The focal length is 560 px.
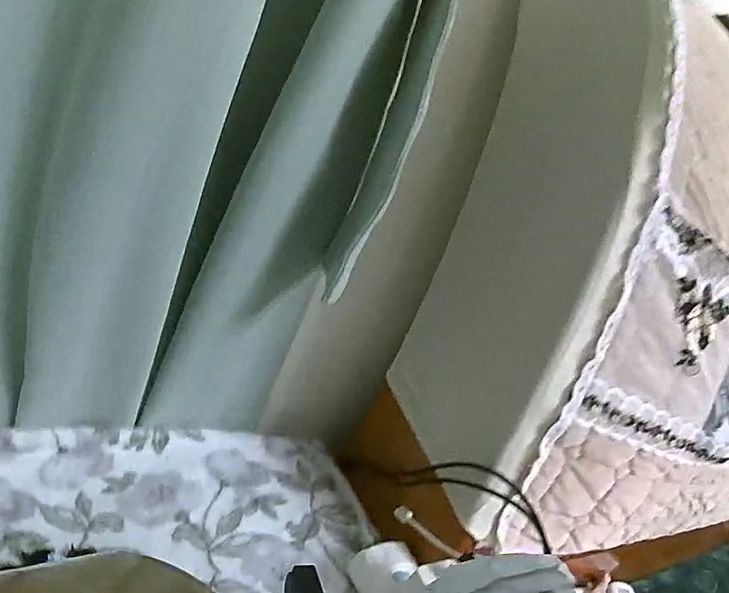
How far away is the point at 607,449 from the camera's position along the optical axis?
0.392 meters

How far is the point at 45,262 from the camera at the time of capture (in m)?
0.333

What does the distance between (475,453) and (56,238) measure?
1.091 ft

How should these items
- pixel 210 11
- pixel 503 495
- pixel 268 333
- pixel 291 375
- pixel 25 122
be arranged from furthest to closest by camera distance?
1. pixel 291 375
2. pixel 268 333
3. pixel 503 495
4. pixel 25 122
5. pixel 210 11

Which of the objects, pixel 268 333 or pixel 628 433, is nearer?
pixel 628 433

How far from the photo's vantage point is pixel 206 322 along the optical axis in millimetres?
413

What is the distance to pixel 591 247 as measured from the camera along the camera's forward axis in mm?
348

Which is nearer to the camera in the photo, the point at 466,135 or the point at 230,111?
the point at 230,111

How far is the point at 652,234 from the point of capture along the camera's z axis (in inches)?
13.23

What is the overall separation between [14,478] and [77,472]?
5.4 cm

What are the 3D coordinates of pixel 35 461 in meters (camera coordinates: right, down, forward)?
(-0.267, 0.127, 0.382)

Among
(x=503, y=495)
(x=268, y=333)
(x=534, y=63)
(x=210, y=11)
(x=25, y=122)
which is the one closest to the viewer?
(x=210, y=11)

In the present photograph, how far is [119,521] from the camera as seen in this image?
367 millimetres

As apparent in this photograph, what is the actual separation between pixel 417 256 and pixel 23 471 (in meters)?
0.370

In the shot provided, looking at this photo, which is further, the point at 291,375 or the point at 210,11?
the point at 291,375

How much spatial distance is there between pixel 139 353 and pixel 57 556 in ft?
0.548

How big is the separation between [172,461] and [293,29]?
1.192 ft

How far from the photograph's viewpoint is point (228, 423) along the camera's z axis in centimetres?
51.0

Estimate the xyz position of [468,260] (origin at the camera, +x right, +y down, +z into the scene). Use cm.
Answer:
(8.4, -3.1, 44.6)

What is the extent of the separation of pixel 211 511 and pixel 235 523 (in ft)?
0.073

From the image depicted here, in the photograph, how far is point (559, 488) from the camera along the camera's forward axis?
1.313ft

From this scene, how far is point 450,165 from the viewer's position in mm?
440

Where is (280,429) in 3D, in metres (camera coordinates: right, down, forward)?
(-0.084, 0.132, 0.541)
